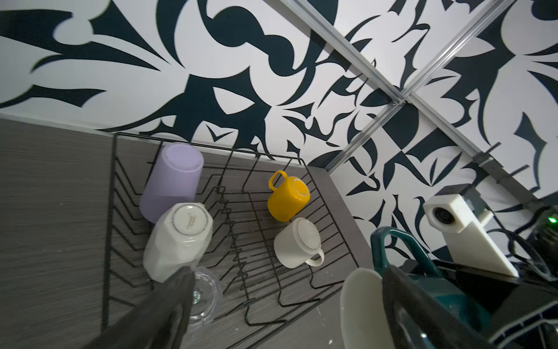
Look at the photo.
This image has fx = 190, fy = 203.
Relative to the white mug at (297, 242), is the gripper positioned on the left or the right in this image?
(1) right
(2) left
2
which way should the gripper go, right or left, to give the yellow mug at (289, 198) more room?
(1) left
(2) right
1
